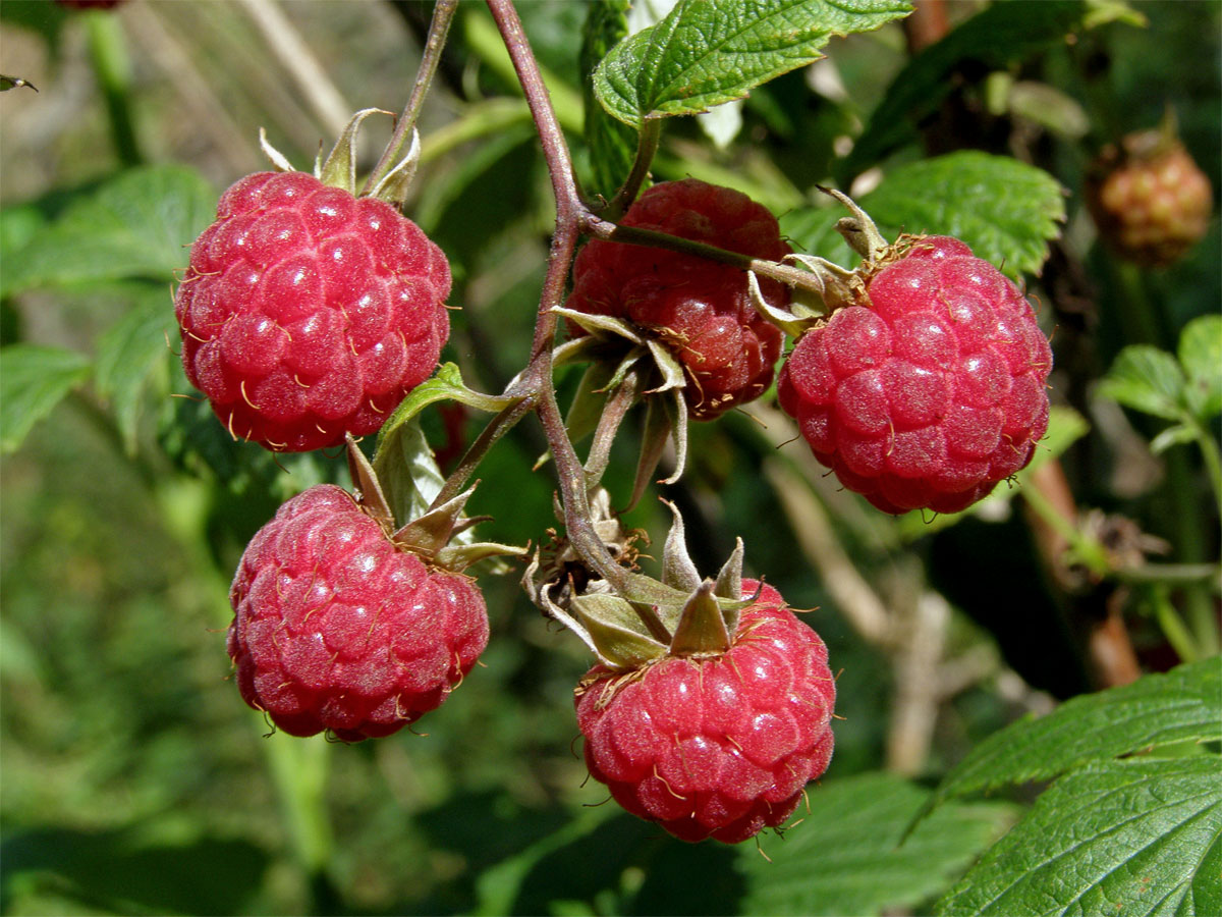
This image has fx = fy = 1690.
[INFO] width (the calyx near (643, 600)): 1.3 centimeters
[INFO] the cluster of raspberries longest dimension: 5.0 centimeters
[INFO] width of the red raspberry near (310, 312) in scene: 1.6 centimeters
